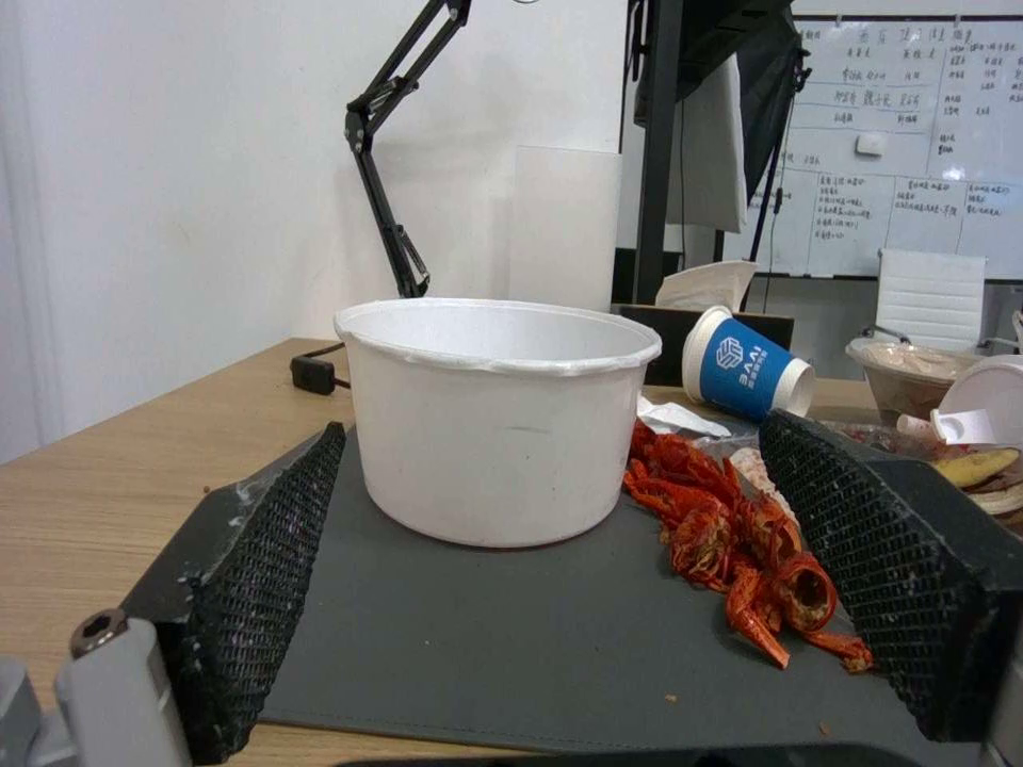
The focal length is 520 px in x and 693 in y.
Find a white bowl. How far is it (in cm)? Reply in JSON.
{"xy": [494, 417], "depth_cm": 26.9}
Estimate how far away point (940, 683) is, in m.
0.08
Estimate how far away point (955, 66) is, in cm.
216.6
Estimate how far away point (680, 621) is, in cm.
25.6
